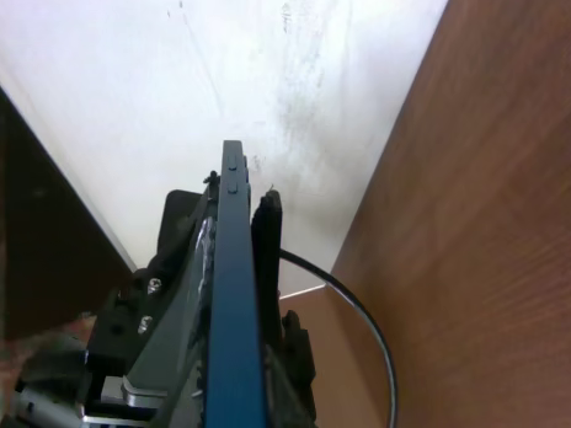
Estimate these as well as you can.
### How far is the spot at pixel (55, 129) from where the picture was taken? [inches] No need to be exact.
The depth of the spot at pixel (55, 129) is 13 inches.

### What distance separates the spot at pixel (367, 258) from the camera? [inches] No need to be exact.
The spot at pixel (367, 258) lies at roughly 27 inches from the camera.

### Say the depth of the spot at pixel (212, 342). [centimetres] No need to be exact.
The camera sees the spot at pixel (212, 342) at a depth of 8 centimetres.

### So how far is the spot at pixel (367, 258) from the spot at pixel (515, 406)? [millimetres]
A string stretched from the spot at pixel (367, 258) to the spot at pixel (515, 406) would measure 303 millimetres.

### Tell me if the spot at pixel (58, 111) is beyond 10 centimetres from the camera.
yes

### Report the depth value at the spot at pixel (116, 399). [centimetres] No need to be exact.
The spot at pixel (116, 399) lies at roughly 15 centimetres from the camera.

